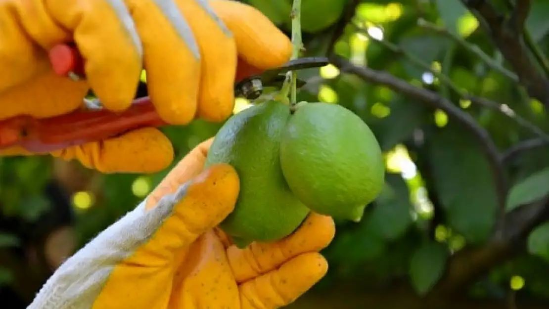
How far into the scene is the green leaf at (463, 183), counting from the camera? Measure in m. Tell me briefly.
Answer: The camera is separated from the green leaf at (463, 183) by 0.785m.
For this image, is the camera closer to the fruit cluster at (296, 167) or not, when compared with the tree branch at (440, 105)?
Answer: yes
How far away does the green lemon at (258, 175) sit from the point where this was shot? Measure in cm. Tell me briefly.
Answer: From where the picture was taken, the green lemon at (258, 175) is about 50.9cm away.
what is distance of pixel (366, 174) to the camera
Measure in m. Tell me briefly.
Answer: The range from the camera to pixel (366, 174) is 0.489m.
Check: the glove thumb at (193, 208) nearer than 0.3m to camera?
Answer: no
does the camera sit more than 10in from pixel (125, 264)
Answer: yes
